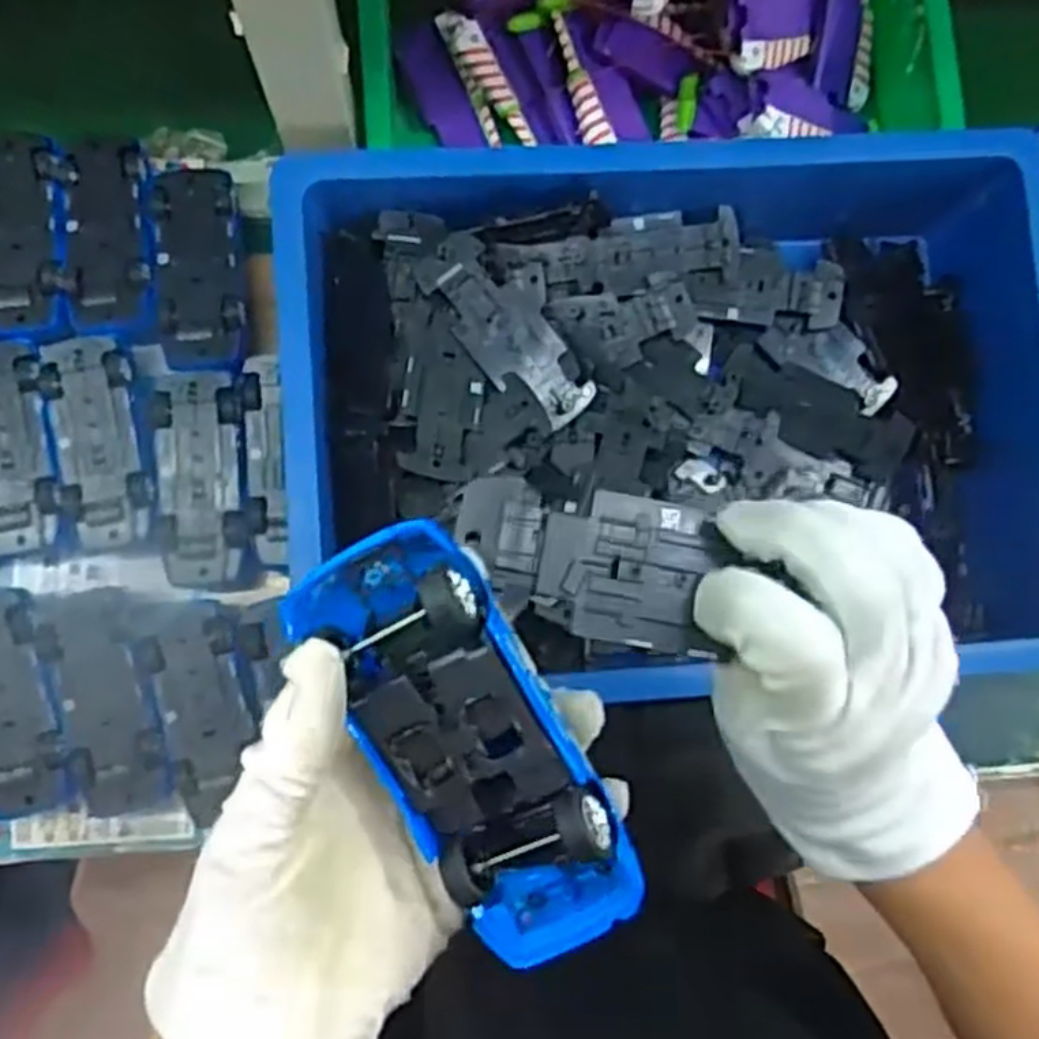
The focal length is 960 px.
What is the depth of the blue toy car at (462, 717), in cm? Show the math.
Edges: (348, 547), (595, 941)
Real size ≈ 13.3 cm
Size in the image = √((595 − 348)² + (941 − 547)²) = 465 px
Distance from the camera = focal length × real size / size in the image = 960 × 13.3 / 465 = 27.5 cm
